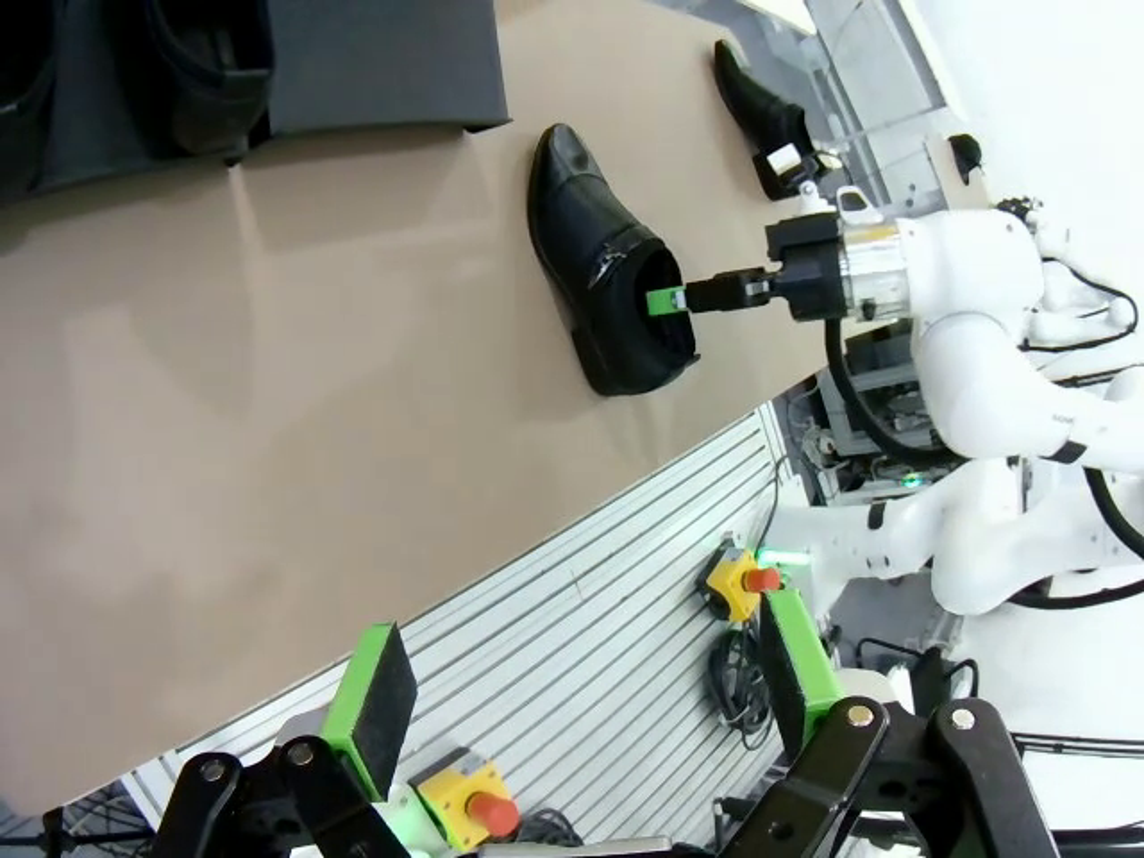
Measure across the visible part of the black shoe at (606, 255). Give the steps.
Actual size: about 10.2 cm
Endpoints: (552, 278), (655, 236)
Size in the image = sqrt((655 - 552)^2 + (278 - 236)^2) = 111 px
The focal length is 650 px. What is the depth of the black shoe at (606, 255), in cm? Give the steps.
Distance = focal length * actual size / size in the image = 650 * 10.2 / 111 = 59.7 cm
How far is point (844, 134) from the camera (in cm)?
354.8
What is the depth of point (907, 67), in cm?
296.4
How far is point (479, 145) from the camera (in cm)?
55.4
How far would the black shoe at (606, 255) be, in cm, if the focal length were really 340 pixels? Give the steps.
Distance = focal length * actual size / size in the image = 340 * 10.2 / 111 = 31.2 cm
